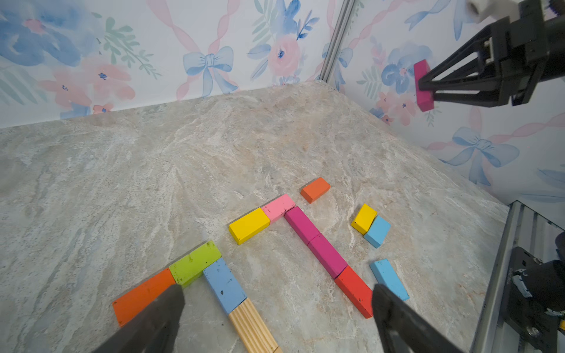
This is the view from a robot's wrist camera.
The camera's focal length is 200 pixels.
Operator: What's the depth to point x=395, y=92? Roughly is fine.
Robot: The depth is 26 in.
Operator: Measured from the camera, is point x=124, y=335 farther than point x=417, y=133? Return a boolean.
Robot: False
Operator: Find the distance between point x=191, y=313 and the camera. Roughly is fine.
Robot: The camera is 9 in from point x=191, y=313.
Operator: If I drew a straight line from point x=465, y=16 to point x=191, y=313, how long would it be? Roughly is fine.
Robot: They're about 33 in apart.
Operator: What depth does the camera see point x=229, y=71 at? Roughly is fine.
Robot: Its depth is about 22 in.
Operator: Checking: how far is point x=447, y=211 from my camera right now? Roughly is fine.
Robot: It's roughly 18 in from the lens.
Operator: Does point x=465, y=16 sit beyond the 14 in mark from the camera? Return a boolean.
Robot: True
